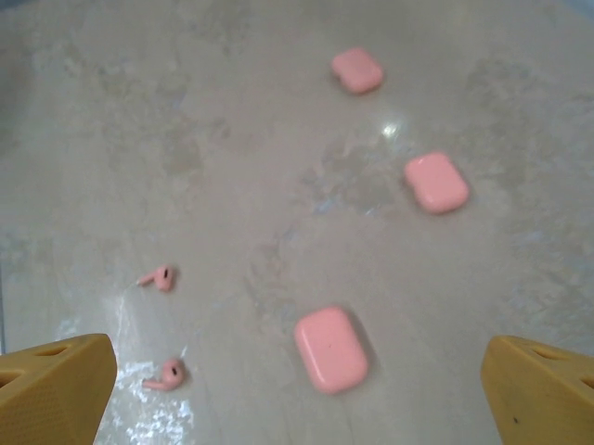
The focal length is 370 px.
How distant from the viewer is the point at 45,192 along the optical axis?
1.265 feet

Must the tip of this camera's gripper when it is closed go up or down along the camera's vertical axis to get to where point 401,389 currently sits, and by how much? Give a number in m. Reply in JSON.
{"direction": "down", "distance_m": 0.092}

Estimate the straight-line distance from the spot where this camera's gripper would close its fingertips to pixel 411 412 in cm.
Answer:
21.6

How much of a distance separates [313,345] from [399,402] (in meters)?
0.075

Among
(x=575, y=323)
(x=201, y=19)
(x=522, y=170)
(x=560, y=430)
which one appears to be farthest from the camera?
(x=201, y=19)

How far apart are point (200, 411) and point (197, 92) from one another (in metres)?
0.343

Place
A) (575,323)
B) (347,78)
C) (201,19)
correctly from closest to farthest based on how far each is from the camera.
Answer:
(575,323), (347,78), (201,19)

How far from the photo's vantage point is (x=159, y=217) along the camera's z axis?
1.176 ft

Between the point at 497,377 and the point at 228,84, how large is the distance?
42.4 centimetres

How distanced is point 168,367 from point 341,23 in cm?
44.8

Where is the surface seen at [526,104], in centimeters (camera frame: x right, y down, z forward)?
(24.7, -12.4, 38.7)

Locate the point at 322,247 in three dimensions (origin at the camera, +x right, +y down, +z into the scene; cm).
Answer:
(2.5, 2.4, 32.9)

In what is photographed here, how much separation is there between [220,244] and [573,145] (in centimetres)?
35.8

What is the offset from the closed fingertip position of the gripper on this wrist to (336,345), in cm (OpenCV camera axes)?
(3.1, 6.0, 18.1)

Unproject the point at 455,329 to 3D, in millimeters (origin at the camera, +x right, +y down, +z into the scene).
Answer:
(126, 86, 287)

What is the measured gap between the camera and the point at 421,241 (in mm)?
324

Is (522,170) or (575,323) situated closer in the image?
(575,323)

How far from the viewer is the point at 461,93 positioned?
40.1 cm

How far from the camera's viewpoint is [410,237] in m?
0.326

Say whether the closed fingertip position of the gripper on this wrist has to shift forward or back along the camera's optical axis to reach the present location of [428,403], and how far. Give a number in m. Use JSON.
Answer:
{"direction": "forward", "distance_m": 0.171}

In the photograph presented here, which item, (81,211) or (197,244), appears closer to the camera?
(197,244)

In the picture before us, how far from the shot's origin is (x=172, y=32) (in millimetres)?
496

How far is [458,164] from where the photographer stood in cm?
35.9

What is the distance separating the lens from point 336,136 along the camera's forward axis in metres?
0.387

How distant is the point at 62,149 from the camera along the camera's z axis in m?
0.412

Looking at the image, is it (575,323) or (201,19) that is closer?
(575,323)

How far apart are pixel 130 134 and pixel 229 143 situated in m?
0.119
